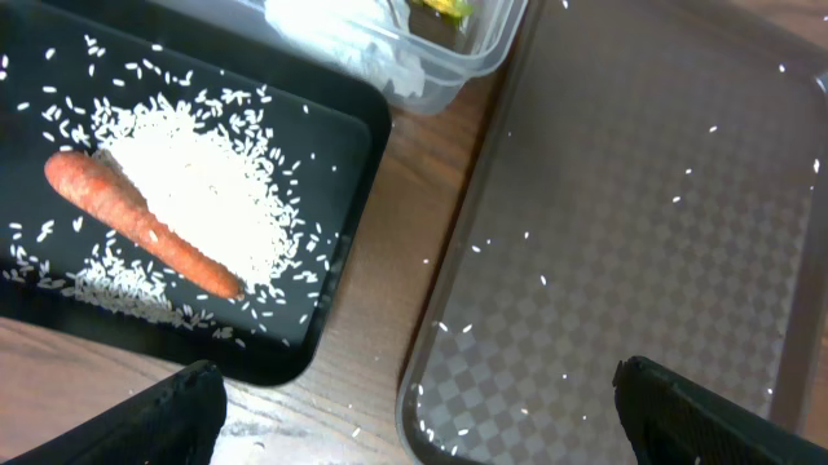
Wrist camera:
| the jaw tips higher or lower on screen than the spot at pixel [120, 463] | higher |
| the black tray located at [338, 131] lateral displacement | left: 5.3 centimeters |
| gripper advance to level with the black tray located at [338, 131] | 21.7 centimeters |
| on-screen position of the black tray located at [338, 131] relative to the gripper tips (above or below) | above |
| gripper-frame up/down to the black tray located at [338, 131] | up: 0.9 centimeters |
